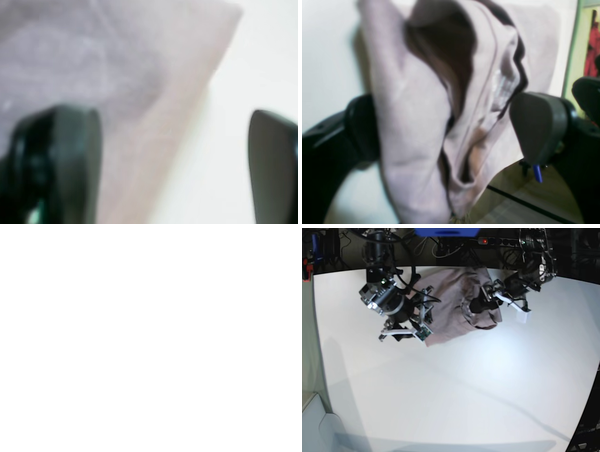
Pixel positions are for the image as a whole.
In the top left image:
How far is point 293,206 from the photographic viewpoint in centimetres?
7.9

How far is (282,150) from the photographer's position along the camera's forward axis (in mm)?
85

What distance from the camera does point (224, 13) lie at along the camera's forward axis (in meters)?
0.19

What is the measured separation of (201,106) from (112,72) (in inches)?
2.20

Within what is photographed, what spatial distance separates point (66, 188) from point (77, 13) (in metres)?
0.11

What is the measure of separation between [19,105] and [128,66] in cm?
5.1

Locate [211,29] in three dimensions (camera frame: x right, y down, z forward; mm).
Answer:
(31, -39, 190)

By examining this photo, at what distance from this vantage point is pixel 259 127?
0.328 feet

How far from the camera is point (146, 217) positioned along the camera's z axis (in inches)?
7.50

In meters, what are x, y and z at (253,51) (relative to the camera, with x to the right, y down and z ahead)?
(0.060, -0.034, 0.217)

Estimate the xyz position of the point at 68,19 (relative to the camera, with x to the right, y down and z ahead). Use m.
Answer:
(-0.035, -0.040, 0.177)

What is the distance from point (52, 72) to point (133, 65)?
0.04 meters

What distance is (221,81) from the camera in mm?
211

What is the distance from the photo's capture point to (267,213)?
9.1 cm

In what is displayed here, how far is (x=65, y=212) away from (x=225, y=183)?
0.454 feet

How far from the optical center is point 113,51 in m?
0.18

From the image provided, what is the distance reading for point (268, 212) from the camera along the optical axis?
0.299ft

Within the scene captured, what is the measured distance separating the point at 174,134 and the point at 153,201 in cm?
3.7
